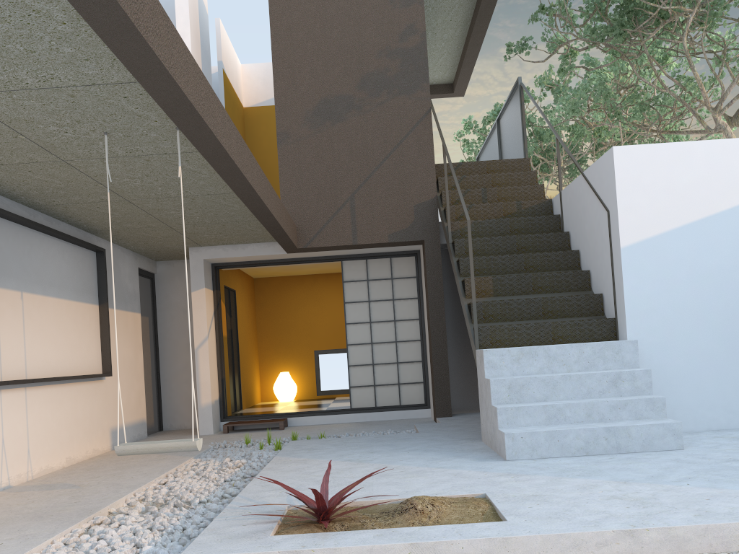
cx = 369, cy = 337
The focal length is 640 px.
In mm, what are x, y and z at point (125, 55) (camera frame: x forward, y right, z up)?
(2494, -953, 1104)

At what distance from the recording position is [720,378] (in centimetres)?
490

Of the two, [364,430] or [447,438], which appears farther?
[364,430]

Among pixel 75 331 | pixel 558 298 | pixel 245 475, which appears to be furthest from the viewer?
pixel 75 331

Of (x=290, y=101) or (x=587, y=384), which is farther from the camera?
(x=290, y=101)

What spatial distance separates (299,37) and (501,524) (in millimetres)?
6263

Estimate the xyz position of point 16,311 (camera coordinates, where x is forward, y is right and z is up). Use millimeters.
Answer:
(4882, -2707, 193)

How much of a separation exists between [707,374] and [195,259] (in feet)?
17.7

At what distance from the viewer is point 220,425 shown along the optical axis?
25.3 ft

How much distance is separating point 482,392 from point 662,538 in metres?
2.45

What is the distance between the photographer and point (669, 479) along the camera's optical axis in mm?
3319

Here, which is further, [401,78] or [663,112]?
[663,112]

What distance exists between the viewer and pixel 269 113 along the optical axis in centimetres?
1066

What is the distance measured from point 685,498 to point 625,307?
2288 millimetres

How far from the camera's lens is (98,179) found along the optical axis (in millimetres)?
4578

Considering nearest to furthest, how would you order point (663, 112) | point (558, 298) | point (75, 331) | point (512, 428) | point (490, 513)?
1. point (490, 513)
2. point (512, 428)
3. point (558, 298)
4. point (75, 331)
5. point (663, 112)

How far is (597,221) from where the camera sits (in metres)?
5.40

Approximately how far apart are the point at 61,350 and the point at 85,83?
10.3ft

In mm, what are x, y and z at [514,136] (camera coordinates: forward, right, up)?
(8150, 1851, 2566)

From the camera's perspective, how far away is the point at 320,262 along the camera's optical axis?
831cm

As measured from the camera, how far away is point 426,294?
7322 millimetres

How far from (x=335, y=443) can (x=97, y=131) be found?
3051 mm

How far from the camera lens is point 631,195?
4.95 metres
